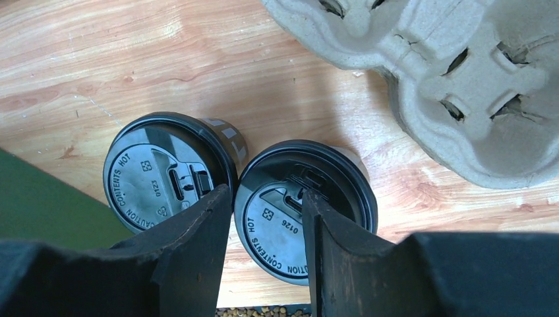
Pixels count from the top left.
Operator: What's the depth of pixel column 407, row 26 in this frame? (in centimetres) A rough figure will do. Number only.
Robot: 15
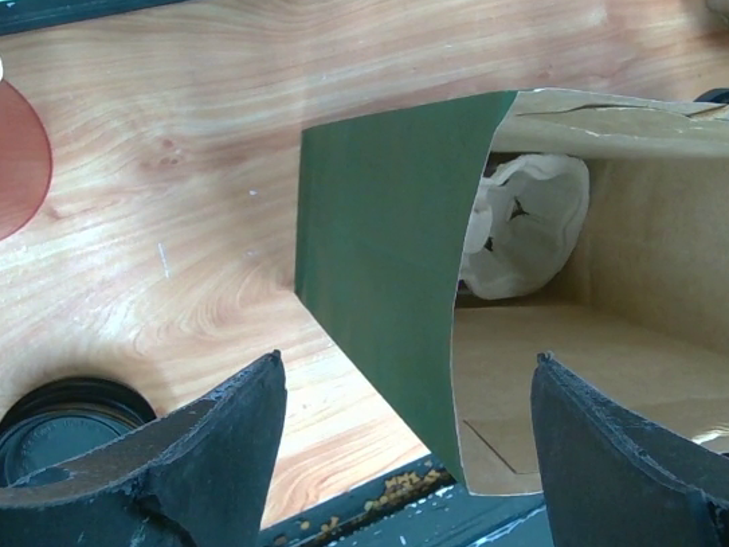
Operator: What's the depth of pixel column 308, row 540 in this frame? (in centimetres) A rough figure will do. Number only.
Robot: 46
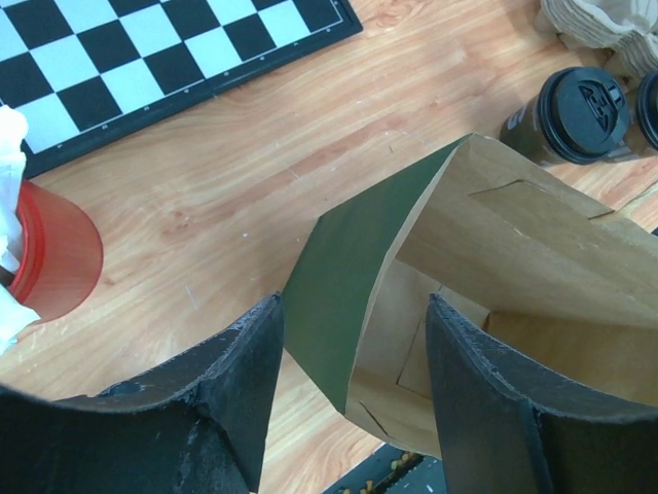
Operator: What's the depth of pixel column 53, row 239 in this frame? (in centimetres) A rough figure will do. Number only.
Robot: 26
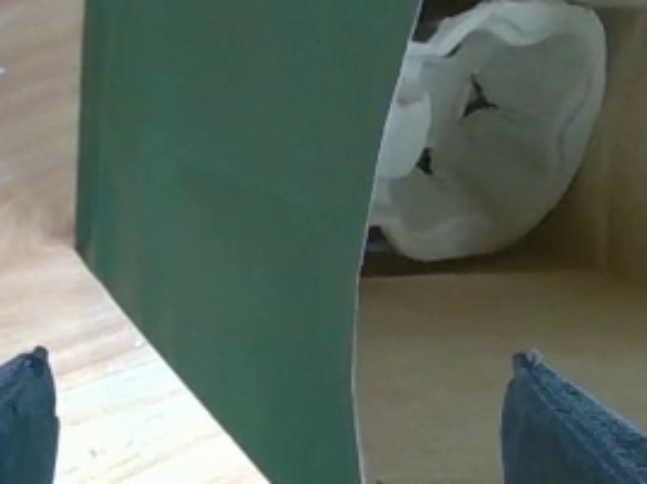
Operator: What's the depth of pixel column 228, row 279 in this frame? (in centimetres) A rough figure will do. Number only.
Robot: 22
